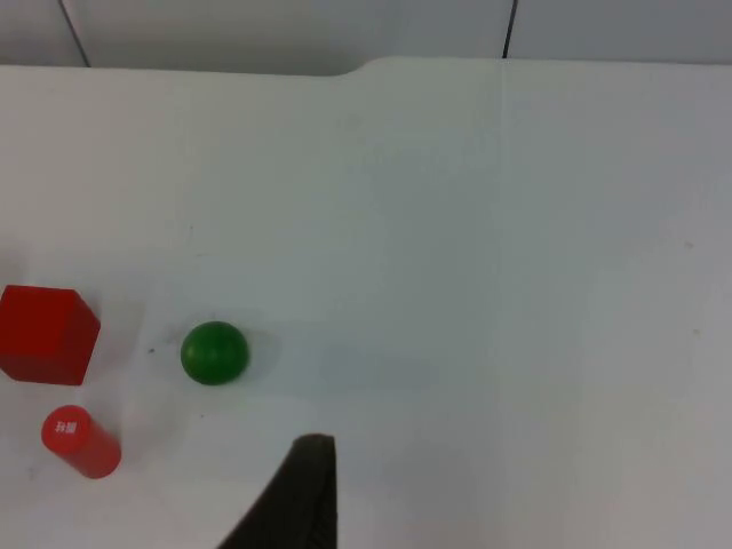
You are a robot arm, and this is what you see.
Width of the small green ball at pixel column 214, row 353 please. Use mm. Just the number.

45

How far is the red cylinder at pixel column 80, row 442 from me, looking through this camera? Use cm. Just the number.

40.1

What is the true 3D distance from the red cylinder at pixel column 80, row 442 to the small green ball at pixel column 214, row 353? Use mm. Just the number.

95

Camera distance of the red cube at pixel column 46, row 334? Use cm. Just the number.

44.7

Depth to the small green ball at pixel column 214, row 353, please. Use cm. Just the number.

45.5

